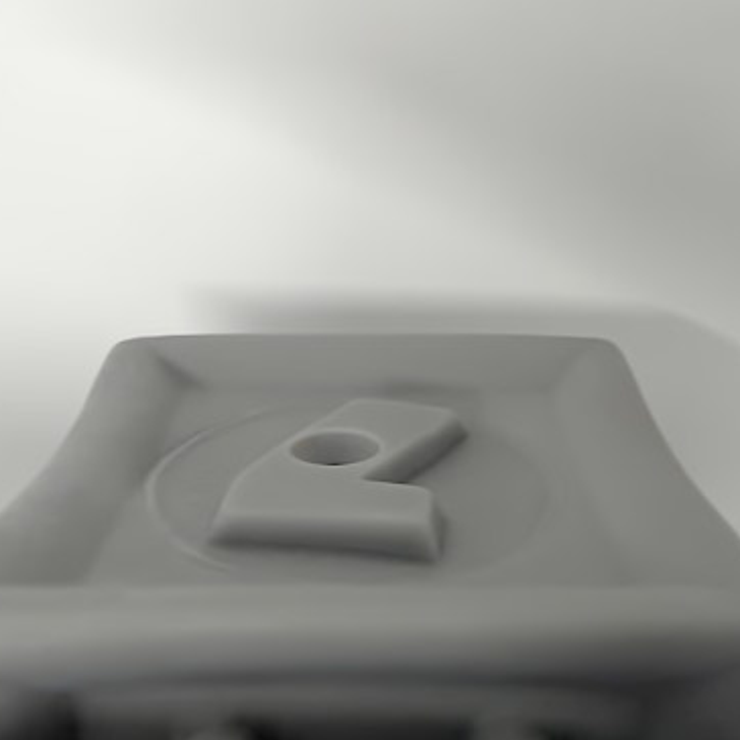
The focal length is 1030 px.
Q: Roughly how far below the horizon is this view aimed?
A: approx. 71°
